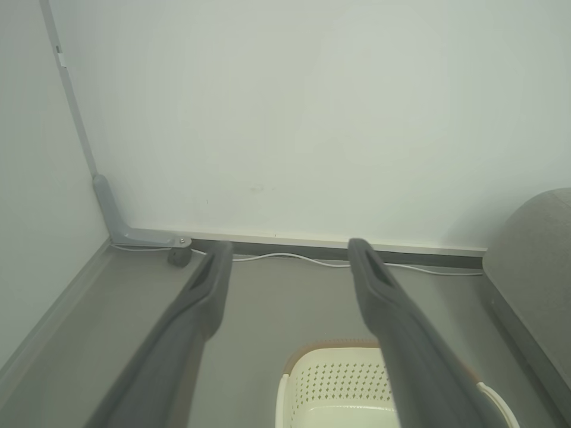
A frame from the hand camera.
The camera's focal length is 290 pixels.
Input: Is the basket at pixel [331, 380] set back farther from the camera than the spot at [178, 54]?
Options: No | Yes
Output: No
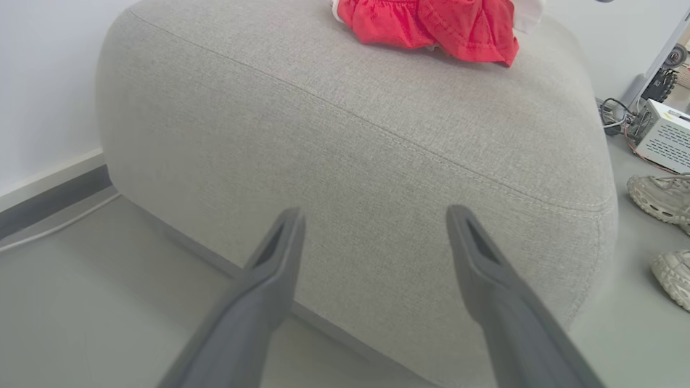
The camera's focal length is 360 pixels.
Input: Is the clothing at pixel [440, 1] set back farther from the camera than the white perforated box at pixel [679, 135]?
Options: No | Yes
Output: No
